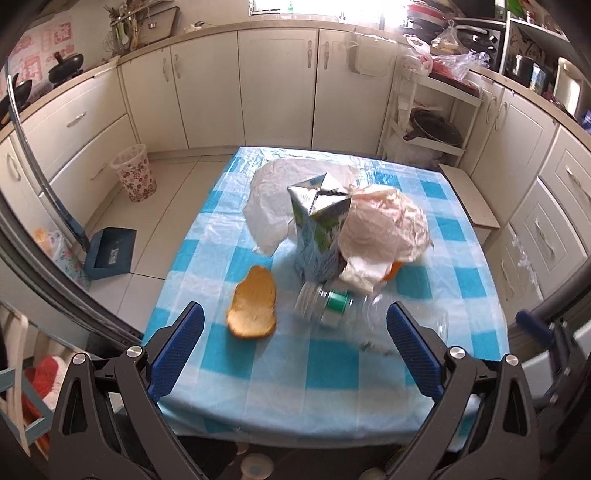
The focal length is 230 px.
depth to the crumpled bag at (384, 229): 22.7 centimeters
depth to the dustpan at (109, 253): 76.2 centimeters
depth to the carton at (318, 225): 18.6 centimeters
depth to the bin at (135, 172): 87.8 centimeters
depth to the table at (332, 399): 18.3 centimeters
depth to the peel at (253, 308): 24.1 centimeters
